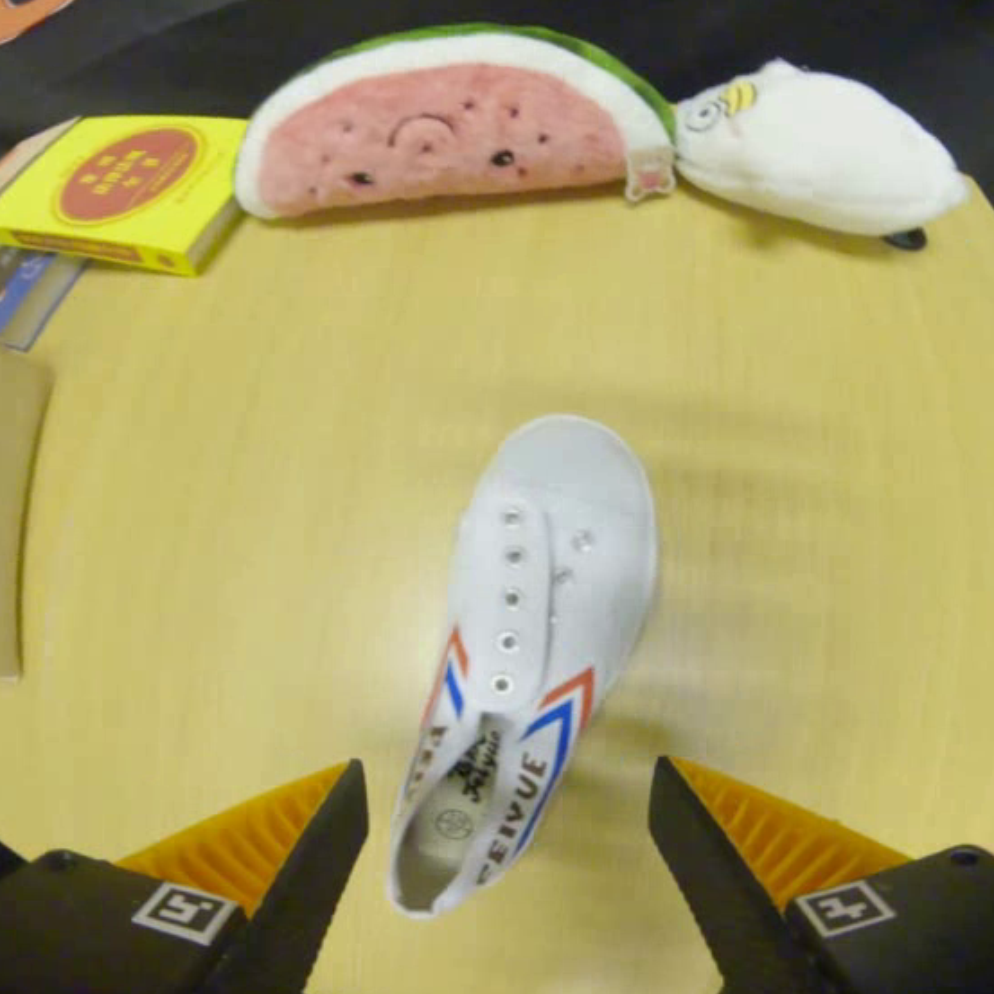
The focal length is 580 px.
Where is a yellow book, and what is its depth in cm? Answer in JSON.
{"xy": [124, 189], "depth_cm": 30.0}
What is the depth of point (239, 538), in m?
0.278
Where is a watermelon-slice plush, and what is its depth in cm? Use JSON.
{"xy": [452, 126], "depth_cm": 24.9}
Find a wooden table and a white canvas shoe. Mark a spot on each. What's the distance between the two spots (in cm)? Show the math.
Wooden table: at (827, 459), depth ≈ 26.0 cm
White canvas shoe: at (532, 639), depth ≈ 20.1 cm
Gap across the image ≈ 17.1 cm
Depth gap = 26.0 − 20.1 = 5.9 cm
Distance = √(gap across the image² + depth gap²) = √(17.1² + 5.9²) = 18.1 cm
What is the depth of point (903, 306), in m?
0.291
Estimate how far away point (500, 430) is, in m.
0.279
